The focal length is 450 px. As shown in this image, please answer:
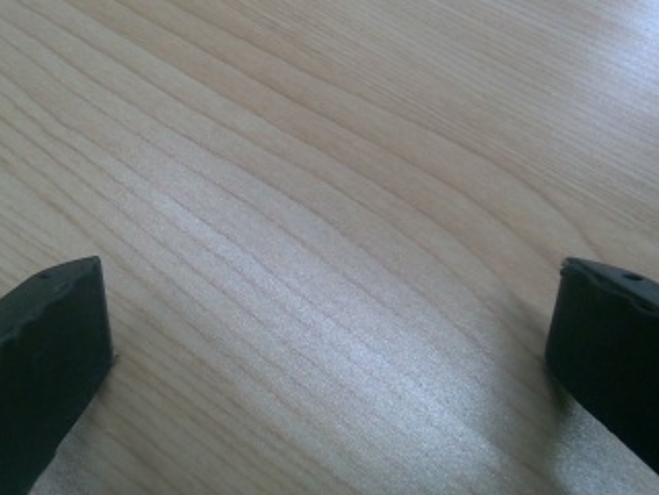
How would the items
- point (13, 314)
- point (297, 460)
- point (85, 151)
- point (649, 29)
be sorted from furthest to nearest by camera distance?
point (649, 29)
point (85, 151)
point (297, 460)
point (13, 314)

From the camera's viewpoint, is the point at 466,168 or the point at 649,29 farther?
the point at 649,29

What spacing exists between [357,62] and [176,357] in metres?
0.100

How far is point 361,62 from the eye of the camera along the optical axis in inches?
5.40

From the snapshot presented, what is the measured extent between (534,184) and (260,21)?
96 millimetres

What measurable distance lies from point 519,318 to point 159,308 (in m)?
0.082

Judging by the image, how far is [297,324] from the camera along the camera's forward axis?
0.330 feet

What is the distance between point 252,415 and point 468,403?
1.79 inches

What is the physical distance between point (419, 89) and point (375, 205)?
43mm

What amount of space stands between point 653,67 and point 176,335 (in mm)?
159

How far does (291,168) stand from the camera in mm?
118

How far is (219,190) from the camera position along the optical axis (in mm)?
113

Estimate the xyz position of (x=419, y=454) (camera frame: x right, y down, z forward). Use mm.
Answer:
(18, 42, 92)

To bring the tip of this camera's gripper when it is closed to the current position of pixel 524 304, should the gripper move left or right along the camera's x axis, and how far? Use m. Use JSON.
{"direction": "right", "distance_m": 0.046}

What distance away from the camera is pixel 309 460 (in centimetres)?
8.9

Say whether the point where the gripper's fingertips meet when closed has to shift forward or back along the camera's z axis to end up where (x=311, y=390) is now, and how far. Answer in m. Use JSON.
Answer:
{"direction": "back", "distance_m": 0.018}

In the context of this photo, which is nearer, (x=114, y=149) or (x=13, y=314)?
(x=13, y=314)

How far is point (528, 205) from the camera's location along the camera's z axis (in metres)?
0.119

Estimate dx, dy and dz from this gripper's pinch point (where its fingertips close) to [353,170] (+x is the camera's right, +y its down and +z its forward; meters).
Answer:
(0.008, -0.027, 0.007)

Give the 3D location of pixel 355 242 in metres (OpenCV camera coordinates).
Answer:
(0.006, -0.001, 0.110)

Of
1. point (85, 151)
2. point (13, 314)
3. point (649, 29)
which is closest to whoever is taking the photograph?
point (13, 314)

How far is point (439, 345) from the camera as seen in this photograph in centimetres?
10.2

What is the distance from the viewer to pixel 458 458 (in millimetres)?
92

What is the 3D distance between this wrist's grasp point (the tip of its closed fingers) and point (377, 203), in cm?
2.3

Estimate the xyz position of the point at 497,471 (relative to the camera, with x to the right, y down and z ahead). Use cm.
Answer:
(3.3, 4.4, 9.2)

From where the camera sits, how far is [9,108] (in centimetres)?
11.9
